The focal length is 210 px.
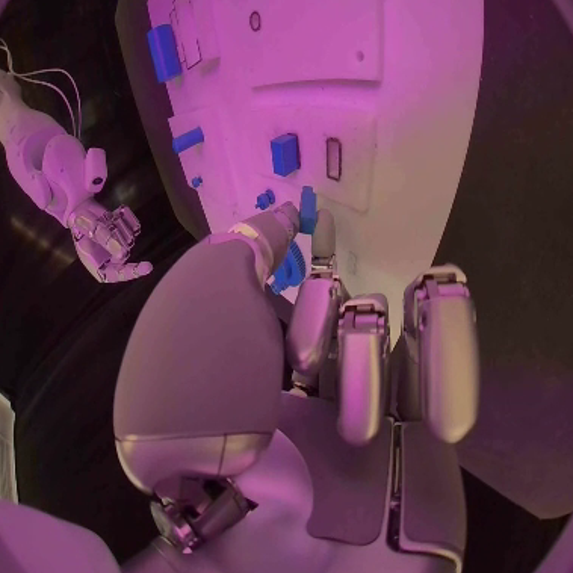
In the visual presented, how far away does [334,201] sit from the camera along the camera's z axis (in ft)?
0.485

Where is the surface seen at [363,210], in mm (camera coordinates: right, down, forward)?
(53, -42, 132)

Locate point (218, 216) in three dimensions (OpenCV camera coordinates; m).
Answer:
(-0.113, -0.092, 0.319)

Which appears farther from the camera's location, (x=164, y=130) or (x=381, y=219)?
(x=164, y=130)

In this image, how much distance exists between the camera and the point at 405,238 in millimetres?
123

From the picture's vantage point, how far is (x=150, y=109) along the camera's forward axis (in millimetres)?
343

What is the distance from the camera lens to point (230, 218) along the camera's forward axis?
28.8cm

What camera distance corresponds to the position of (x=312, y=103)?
0.378 ft

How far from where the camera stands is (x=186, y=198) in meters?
0.446

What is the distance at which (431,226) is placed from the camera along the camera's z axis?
0.107 metres

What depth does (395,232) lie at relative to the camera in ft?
0.416

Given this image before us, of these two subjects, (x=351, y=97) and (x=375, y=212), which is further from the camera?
(x=375, y=212)

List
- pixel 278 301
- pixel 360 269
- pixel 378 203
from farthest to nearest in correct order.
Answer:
pixel 278 301 → pixel 360 269 → pixel 378 203

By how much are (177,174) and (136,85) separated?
24.5cm

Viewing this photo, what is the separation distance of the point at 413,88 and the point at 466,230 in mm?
72

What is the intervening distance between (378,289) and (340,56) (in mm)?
138

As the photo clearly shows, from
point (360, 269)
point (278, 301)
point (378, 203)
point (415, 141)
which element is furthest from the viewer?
point (278, 301)

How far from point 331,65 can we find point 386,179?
0.064m

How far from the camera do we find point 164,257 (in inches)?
36.90

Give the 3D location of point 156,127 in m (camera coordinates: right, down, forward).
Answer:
(-0.311, -0.301, 0.372)

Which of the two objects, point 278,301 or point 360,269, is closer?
point 360,269
